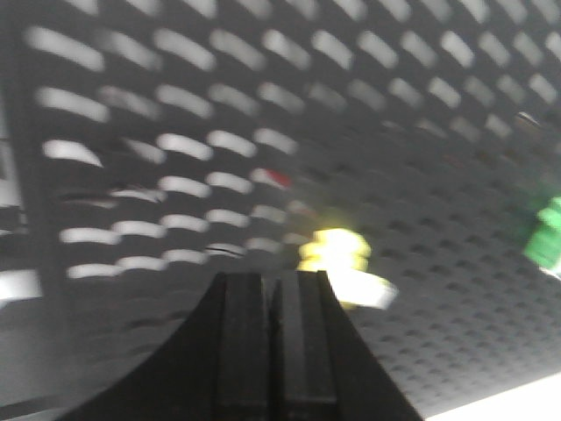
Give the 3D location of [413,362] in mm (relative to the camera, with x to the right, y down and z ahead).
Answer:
(87, 105, 265)

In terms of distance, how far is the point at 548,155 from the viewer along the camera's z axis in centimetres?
20.3

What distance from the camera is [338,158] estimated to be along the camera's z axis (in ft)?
0.55

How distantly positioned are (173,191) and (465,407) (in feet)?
0.94

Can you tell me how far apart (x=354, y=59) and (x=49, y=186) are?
108 millimetres

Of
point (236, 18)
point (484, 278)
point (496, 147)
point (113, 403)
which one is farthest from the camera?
point (484, 278)

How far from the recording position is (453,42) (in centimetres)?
15.4

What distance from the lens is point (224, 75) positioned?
13.6 centimetres

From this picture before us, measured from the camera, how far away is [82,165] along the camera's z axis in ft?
0.45

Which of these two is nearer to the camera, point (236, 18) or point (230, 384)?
point (230, 384)

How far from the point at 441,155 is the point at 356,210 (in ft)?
0.14

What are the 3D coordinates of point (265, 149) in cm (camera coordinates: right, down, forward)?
(-0.2, -1.5, 15.5)

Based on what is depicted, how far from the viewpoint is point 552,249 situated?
21.5 cm

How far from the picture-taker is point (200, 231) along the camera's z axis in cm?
16.6

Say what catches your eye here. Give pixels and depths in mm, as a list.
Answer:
- pale-yellow switch (338, 254): 179 mm

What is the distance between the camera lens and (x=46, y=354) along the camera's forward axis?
6.80 inches

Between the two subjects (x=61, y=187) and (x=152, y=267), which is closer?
(x=61, y=187)

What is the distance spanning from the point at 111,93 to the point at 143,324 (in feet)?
0.33
